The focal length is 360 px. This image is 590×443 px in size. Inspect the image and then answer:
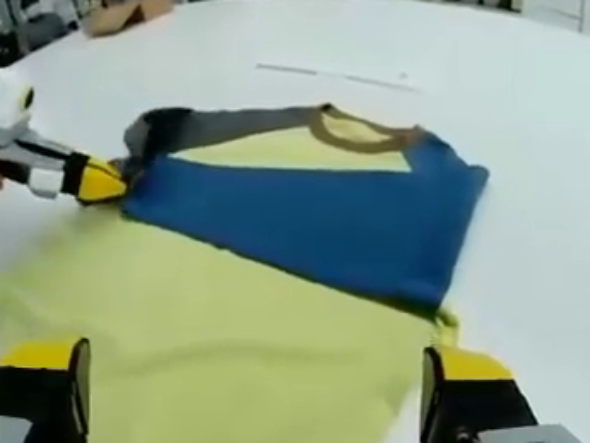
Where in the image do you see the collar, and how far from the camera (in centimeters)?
[365, 134], 38.7 centimeters

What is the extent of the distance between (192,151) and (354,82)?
0.848ft

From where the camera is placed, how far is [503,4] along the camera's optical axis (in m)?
3.408

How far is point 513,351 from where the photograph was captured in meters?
0.201

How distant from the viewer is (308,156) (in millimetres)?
373

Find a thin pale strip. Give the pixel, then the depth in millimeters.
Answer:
[342, 79], 512 millimeters

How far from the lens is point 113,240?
0.314m

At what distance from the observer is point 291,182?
34.5 centimetres

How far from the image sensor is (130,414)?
0.641 feet

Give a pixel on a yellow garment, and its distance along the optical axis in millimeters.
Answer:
(231, 329), 241 millimeters

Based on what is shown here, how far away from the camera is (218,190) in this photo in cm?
34.4

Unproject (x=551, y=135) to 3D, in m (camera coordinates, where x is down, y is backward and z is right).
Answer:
(-0.091, -0.356, 0.319)

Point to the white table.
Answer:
(573, 168)

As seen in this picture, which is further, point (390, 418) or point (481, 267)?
point (481, 267)

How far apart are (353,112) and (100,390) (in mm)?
402

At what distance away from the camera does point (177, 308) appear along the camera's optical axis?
10.11 inches

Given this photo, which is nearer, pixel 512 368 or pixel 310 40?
pixel 512 368

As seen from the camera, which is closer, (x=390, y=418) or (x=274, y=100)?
(x=390, y=418)

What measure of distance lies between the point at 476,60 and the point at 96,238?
0.624 m

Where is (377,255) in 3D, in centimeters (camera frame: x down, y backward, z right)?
(2.7, -26.9, 6.2)

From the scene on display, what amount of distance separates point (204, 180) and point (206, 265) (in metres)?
0.108
